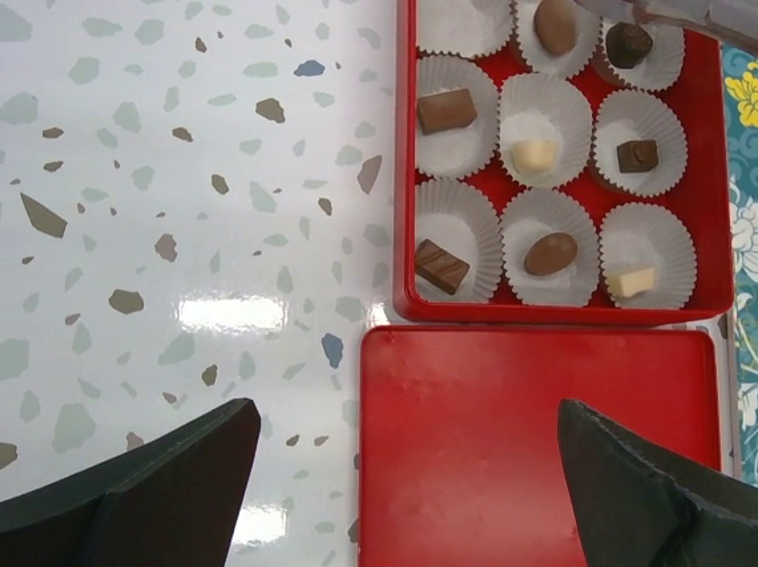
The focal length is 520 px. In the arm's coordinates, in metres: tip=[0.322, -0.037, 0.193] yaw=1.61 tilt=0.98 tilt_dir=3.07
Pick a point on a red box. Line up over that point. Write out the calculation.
Red box: at (698, 199)
Going straight down, the gripper lands at: (368, 398)
Gap right in the image ~ 0.212 m
Gap up in the image ~ 0.129 m
Image right, in the arm's axes = (cos(yaw), sin(yaw)) = (cos(1.61), sin(1.61)) = (-0.039, 0.999)
Image up, in the arm's axes = (-sin(yaw), cos(yaw)) = (-0.999, -0.039)
Move = gap right * image right + gap up * image up = 0.212 * (-0.039, 0.999) + 0.129 * (-0.999, -0.039) = (-0.137, 0.207) m
Target = tip + move = (0.322, -0.037) + (-0.137, 0.207) = (0.185, 0.170) m
Length of the move = sqrt((-0.137)**2 + 0.207**2) = 0.248 m
Lined up before moving (within 0.02 m)? 0.248 >= 0.02, so no
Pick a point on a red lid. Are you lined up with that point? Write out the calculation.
Red lid: at (471, 551)
Going straight down, the gripper lands at: (368, 398)
Gap right in the image ~ 0.066 m
Gap up in the image ~ -0.098 m
Image right, in the arm's axes = (cos(yaw), sin(yaw)) = (cos(1.61), sin(1.61)) = (-0.039, 0.999)
Image up, in the arm's axes = (-sin(yaw), cos(yaw)) = (-0.999, -0.039)
Move = gap right * image right + gap up * image up = 0.066 * (-0.039, 0.999) + (-0.098) * (-0.999, -0.039) = (0.095, 0.070) m
Target = tip + move = (0.322, -0.037) + (0.095, 0.070) = (0.417, 0.033) m
Length of the move = sqrt(0.095**2 + 0.070**2) = 0.118 m
Lined up (within 0.02 m)? 0.118 >= 0.02, so no
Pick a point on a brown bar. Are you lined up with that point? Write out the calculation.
Brown bar: at (442, 268)
Going straight down, the gripper lands at: (368, 398)
Gap right in the image ~ 0.043 m
Gap up in the image ~ 0.079 m
Image right, in the arm's axes = (cos(yaw), sin(yaw)) = (cos(1.61), sin(1.61)) = (-0.039, 0.999)
Image up, in the arm's axes = (-sin(yaw), cos(yaw)) = (-0.999, -0.039)
Move = gap right * image right + gap up * image up = 0.043 * (-0.039, 0.999) + 0.079 * (-0.999, -0.039) = (-0.081, 0.040) m
Target = tip + move = (0.322, -0.037) + (-0.081, 0.040) = (0.241, 0.003) m
Length of the move = sqrt((-0.081)**2 + 0.040**2) = 0.090 m
Lined up (within 0.02 m)? 0.090 >= 0.02, so no
